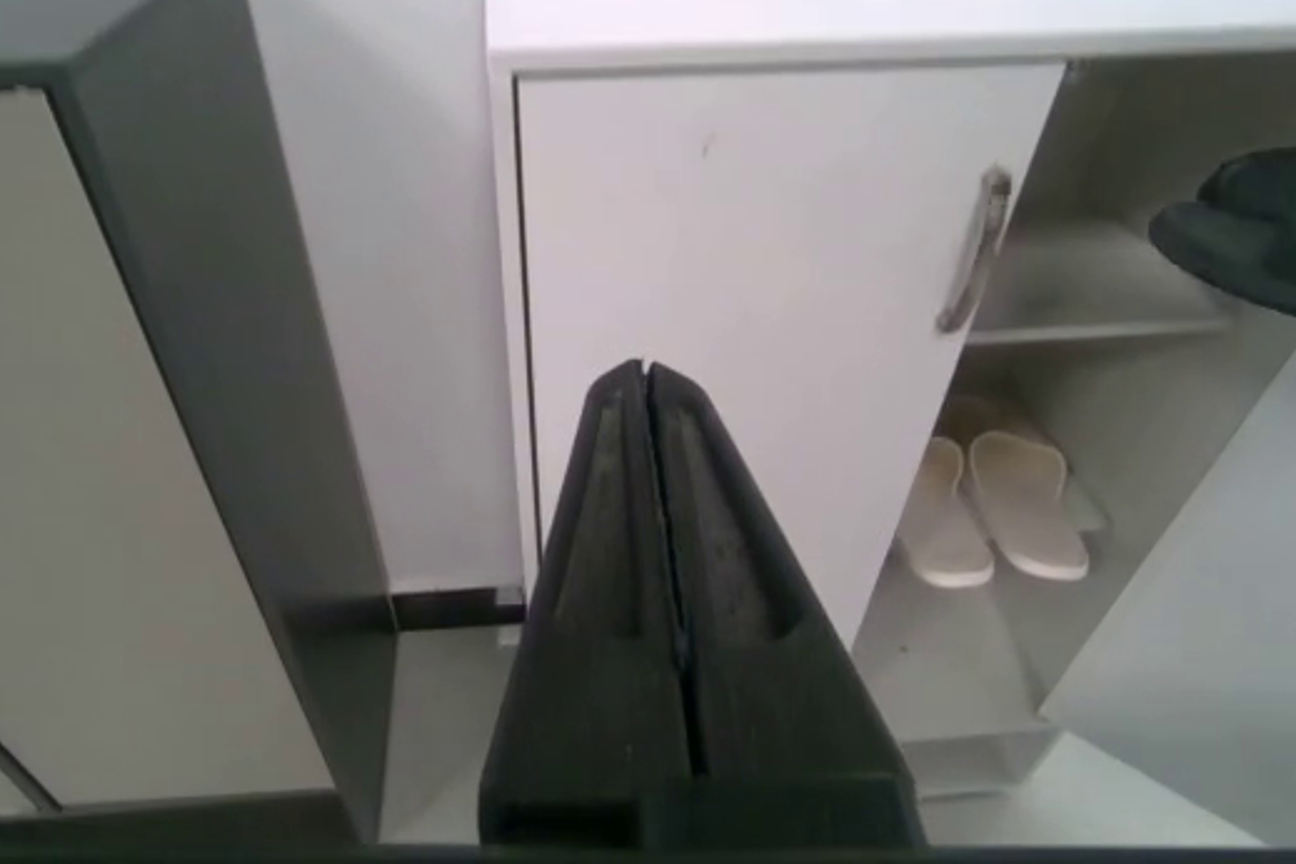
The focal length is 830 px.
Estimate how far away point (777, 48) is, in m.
0.327
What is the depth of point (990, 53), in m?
0.337
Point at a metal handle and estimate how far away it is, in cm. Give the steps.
Pixel: (990, 216)
Endpoints: (953, 330), (1003, 171)
Size in the image = sqrt((1003 - 953)**2 + (330 - 171)**2) = 167 px
Actual size ~ 8.5 cm
Distance from the camera = focal length * actual size / size in the image = 830 * 8.5 / 167 = 42.2 cm
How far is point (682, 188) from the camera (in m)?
0.364
